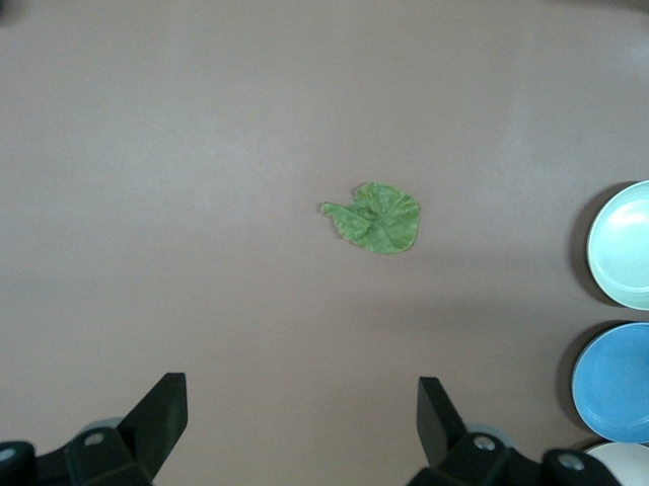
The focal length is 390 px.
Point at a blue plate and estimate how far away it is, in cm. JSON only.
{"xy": [611, 370], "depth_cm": 61.8}
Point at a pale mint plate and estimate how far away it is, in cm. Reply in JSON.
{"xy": [619, 238], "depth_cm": 59.6}
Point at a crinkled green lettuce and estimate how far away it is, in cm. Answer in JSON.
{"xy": [379, 222], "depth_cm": 59.9}
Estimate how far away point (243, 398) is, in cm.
63.2
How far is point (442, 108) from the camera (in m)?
0.586
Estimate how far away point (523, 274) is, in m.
0.612
